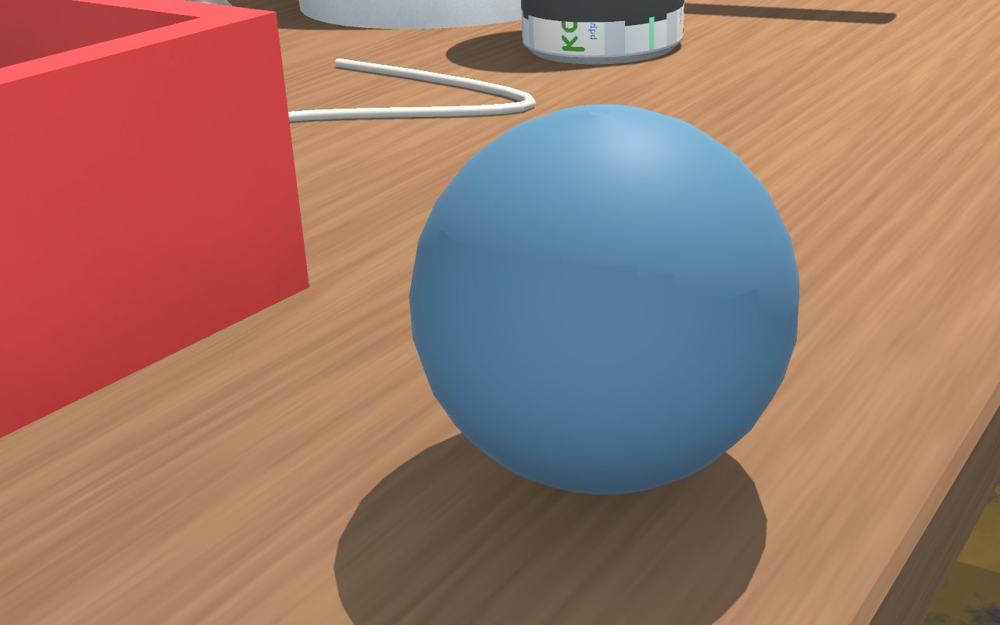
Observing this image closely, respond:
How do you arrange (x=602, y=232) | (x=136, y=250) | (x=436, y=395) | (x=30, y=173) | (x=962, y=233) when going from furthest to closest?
(x=962, y=233) → (x=136, y=250) → (x=30, y=173) → (x=436, y=395) → (x=602, y=232)

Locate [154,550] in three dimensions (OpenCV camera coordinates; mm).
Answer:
(-65, 45, 237)

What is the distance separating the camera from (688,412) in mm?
212

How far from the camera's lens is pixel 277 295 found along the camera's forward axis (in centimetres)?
33.7

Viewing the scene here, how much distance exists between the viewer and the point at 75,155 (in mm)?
278

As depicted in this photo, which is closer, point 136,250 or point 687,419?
point 687,419

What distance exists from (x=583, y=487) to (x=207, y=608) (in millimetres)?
69

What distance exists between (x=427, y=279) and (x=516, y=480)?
0.168ft

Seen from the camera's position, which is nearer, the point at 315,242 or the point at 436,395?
the point at 436,395

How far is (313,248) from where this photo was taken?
37.2 centimetres

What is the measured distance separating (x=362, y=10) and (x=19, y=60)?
29.6 cm

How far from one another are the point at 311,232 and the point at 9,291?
12.4cm

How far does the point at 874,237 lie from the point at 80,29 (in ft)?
0.75

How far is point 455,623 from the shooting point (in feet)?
0.70

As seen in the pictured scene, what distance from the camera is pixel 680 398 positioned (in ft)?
0.69

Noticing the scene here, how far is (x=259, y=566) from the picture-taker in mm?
230

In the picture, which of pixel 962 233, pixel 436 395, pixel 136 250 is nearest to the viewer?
pixel 436 395

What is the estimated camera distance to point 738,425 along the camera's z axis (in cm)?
22.2

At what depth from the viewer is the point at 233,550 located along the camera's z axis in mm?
235

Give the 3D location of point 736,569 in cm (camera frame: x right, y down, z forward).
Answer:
(4.2, 4.5, 22.3)

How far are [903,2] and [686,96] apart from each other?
204 mm

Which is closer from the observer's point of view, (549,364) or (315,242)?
(549,364)

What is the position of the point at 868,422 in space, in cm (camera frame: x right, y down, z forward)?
(7.8, 2.3, 26.7)
